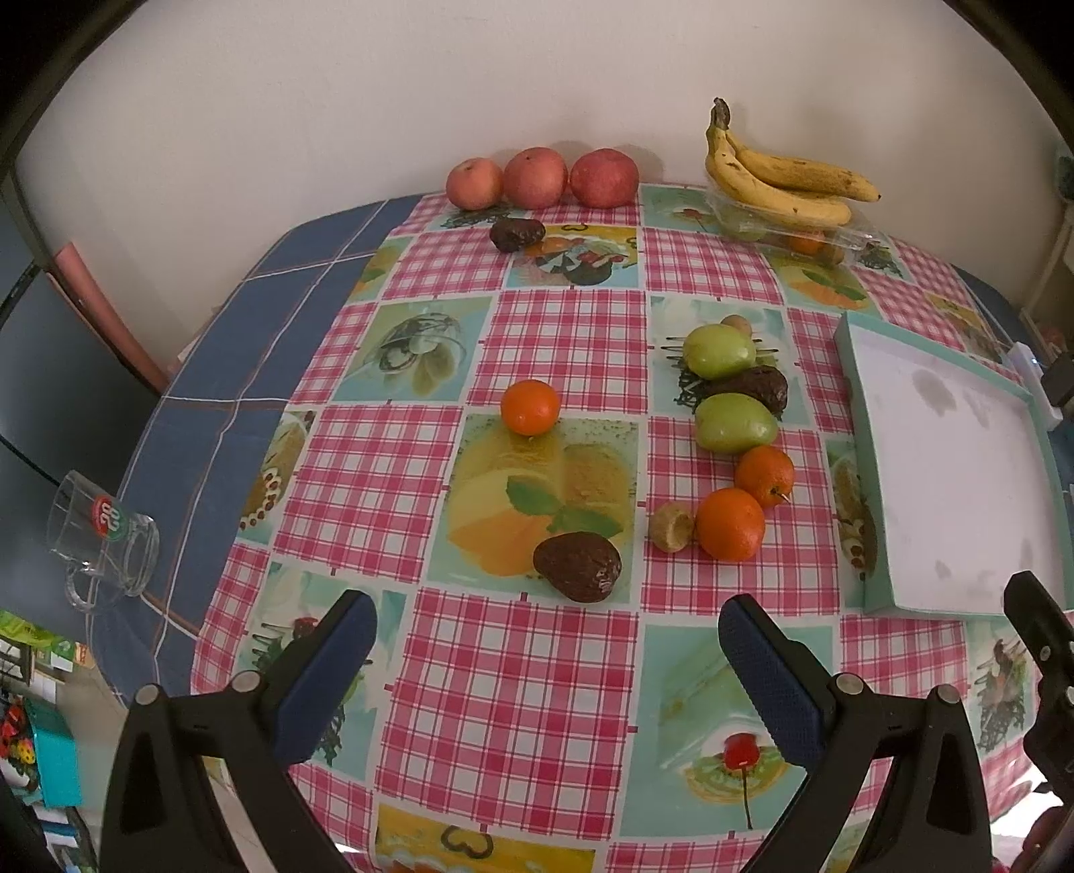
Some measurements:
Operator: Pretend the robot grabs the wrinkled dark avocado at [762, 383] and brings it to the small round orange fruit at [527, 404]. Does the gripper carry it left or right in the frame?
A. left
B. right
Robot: A
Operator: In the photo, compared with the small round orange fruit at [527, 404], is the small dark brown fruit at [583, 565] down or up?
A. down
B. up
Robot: A
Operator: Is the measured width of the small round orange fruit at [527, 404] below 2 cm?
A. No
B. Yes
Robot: A
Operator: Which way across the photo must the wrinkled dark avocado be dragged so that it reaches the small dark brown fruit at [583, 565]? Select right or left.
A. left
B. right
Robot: A
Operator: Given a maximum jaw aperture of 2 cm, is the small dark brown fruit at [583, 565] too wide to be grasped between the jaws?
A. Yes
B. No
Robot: A
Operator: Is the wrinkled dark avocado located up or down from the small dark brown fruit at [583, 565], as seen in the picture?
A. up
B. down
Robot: A
